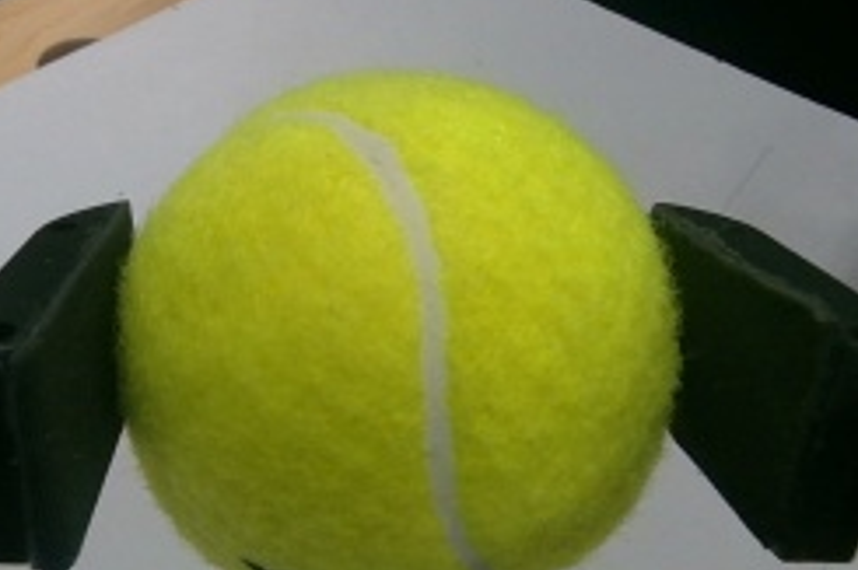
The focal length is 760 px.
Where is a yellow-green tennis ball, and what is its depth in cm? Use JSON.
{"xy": [397, 298], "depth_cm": 7.5}
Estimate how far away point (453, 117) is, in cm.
8.5
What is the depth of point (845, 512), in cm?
8.2
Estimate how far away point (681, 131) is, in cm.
40.0
